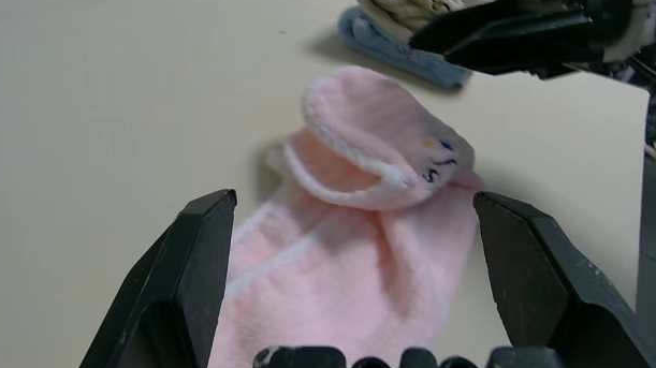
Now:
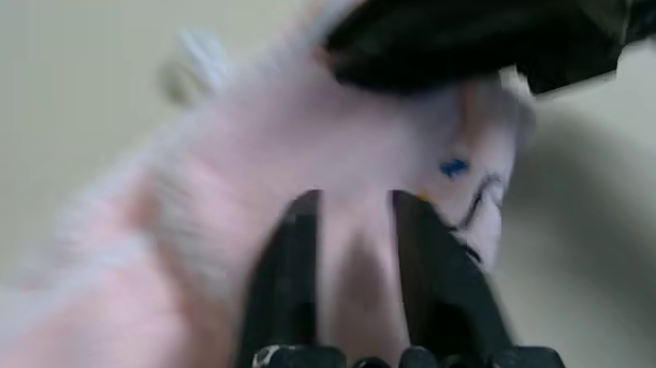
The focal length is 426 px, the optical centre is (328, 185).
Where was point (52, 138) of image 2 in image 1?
[183, 198]
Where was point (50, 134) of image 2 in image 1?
[182, 196]
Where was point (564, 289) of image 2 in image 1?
hidden
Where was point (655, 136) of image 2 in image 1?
[576, 215]
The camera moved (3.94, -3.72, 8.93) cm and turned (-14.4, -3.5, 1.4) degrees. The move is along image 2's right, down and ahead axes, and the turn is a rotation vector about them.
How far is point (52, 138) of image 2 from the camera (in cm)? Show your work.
Same point in image 1: (183, 198)
Lens distortion: small
With the camera's turn undone = (183, 198) rotated by (14.4, 3.5, -1.4) degrees = (208, 93)
Parallax in x = 208 − 52 = 156 px
Pixels from centre = 208 − 328 = -120 px
Depth = (focal length × move right − pixels from centre × move ahead) ÷ parallax = (426 × 3.94 − (-120) × 8.93) ÷ 156 = (1678.44 − (-1071.6)) ÷ 156 = 2750.04 ÷ 156 = 17.6 cm
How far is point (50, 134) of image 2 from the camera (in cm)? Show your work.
Same point in image 1: (182, 196)
Lens distortion: small
With the camera's turn undone = (182, 196) rotated by (14.4, 3.5, -1.4) degrees = (206, 91)
Parallax in x = 206 − 50 = 156 px
Pixels from centre = 206 − 328 = -122 px
Depth = (focal length × move right − pixels from centre × move ahead) ÷ parallax = (426 × 3.94 − (-122) × 8.93) ÷ 156 = (1678.44 − (-1089.46)) ÷ 156 = 2767.9 ÷ 156 = 17.7 cm
